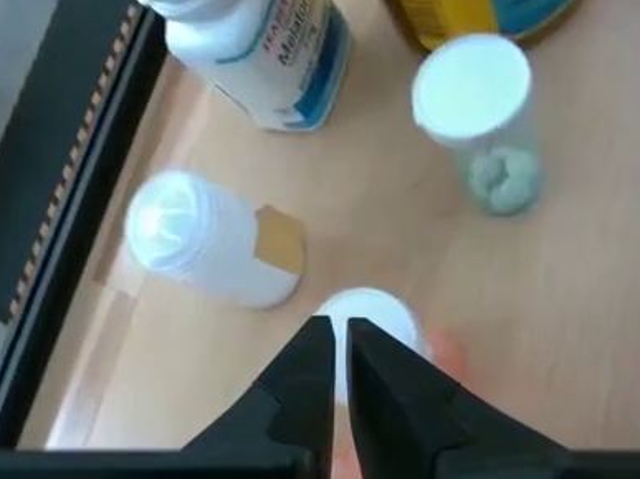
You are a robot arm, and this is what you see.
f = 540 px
Query: Less than 9 centimeters from the camera: is that where the spot at pixel (174,405) is?
A. Yes B. No
Result: B.
Query: I want to know how far the spot at pixel (278,306) is from the camera.
A. 9.8 centimeters B. 14.2 centimeters C. 20.5 centimeters
Result: C.
Query: Tell me if the spot at pixel (301,43) is beyond 40 centimeters from the camera.
A. Yes B. No
Result: B.
Query: Quick one: depth of the spot at pixel (139,276)?
A. 29.5 centimeters B. 58.3 centimeters C. 115.2 centimeters D. 227.5 centimeters
Result: A.
